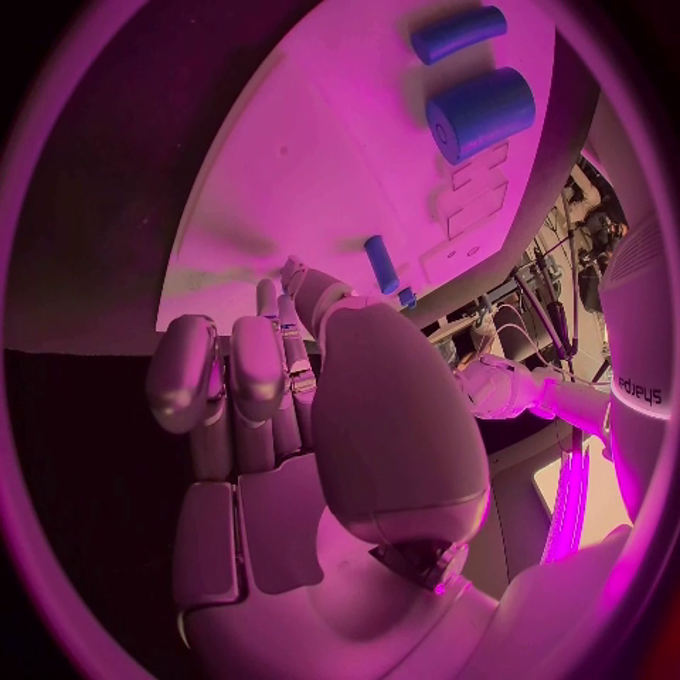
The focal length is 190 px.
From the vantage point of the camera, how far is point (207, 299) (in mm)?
159

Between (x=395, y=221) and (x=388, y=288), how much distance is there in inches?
2.26

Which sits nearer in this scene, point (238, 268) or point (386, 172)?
point (386, 172)

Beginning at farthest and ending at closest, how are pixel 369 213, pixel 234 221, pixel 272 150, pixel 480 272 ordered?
pixel 480 272 → pixel 369 213 → pixel 234 221 → pixel 272 150

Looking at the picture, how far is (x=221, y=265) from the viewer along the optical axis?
0.131 m

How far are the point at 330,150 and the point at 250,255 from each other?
3.38 inches

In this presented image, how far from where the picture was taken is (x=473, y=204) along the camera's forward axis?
0.432 ft

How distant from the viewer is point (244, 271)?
0.147 metres

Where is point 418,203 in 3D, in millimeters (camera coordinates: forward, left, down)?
(140, -73, -94)

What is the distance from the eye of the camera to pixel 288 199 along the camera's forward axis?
0.348 feet

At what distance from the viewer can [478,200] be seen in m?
0.127

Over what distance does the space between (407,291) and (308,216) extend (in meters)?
0.201

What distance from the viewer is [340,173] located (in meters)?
0.102

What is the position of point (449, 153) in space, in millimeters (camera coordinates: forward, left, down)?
(77, -66, -85)

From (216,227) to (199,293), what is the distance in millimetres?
71

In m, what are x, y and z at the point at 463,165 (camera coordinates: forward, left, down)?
(0.101, -0.097, -0.104)

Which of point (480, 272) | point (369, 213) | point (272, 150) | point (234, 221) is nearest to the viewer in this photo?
point (272, 150)

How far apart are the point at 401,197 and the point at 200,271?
0.167m

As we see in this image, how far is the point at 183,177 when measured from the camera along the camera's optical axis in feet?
0.218

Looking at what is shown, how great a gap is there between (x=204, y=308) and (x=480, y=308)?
1.637m

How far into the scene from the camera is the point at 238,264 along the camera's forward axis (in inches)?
5.43

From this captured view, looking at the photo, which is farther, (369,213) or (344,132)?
(369,213)

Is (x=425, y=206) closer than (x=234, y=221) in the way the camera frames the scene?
No
